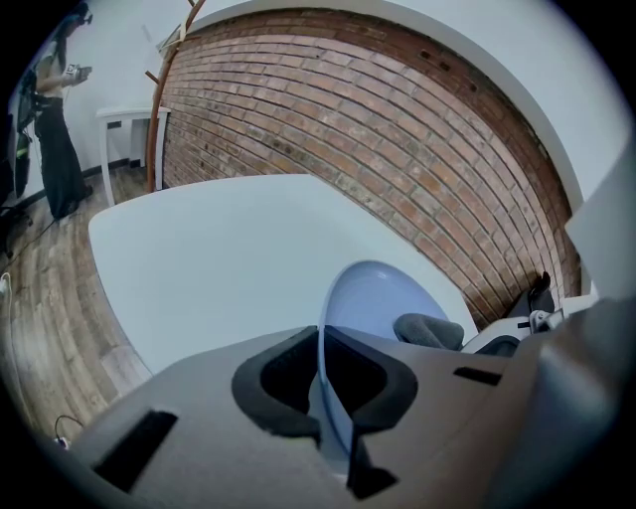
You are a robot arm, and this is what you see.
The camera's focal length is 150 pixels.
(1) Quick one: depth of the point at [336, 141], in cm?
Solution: ~46.2 cm
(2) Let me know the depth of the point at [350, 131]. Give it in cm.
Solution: ~43.0 cm
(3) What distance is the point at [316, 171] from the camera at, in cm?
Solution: ~53.7 cm
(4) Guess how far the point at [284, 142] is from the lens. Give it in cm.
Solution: ~52.2 cm
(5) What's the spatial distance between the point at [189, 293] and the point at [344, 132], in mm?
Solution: ~603 mm
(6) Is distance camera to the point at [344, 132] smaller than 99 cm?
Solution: yep
